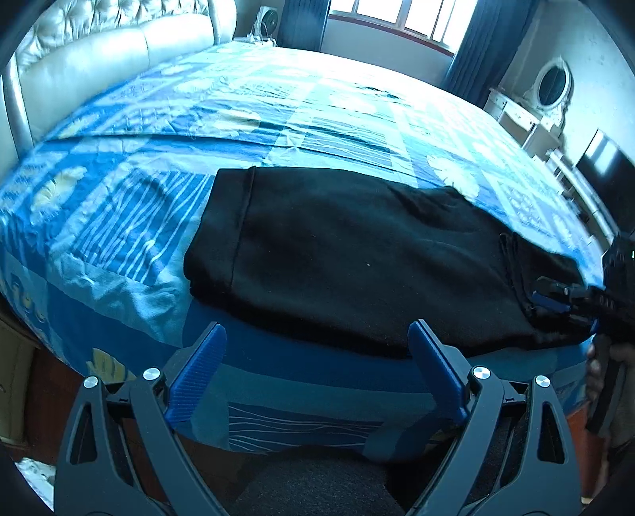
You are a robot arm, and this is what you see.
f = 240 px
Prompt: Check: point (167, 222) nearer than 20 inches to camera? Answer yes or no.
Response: Yes

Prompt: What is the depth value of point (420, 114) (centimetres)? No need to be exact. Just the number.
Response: 61

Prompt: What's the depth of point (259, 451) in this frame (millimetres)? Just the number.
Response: 135

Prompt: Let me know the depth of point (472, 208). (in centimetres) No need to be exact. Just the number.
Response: 30

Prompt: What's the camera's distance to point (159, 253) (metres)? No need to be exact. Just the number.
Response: 0.20

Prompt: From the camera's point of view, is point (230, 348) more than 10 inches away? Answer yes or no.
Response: No

